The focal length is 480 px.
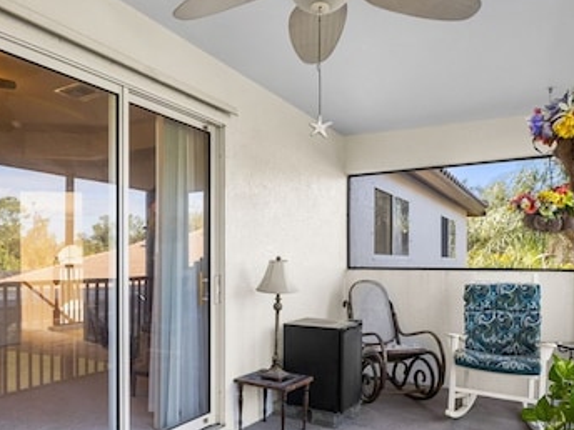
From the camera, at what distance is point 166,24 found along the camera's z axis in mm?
2858

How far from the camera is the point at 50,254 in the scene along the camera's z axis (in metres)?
2.20

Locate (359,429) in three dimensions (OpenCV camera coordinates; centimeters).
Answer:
(53, 162, 358)

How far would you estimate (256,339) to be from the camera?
3732mm

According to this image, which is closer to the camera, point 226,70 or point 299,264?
point 226,70

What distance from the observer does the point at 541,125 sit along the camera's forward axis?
157 centimetres

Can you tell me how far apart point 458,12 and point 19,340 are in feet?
7.30

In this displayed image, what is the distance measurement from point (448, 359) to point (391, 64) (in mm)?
2936

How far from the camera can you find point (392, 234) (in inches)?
213

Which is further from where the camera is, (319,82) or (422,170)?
(422,170)

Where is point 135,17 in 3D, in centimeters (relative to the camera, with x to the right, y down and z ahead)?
(-85, -109, 269)

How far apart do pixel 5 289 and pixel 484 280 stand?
4.24 metres

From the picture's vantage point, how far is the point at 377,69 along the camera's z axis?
3583mm

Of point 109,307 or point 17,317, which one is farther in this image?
point 109,307

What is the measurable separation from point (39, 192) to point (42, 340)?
712mm

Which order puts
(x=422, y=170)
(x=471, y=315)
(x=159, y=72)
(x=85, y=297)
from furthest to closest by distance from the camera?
(x=422, y=170)
(x=471, y=315)
(x=159, y=72)
(x=85, y=297)

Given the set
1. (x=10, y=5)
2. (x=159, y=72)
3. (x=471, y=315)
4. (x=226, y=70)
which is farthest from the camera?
(x=471, y=315)

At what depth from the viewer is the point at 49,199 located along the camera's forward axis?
7.23 feet

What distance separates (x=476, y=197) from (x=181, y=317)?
330 centimetres

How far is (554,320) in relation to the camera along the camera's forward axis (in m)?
4.57

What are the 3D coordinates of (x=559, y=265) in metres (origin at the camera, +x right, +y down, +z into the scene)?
(2.42, 0.48, 4.63)

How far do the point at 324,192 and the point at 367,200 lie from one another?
0.71 m

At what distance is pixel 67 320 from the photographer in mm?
2260
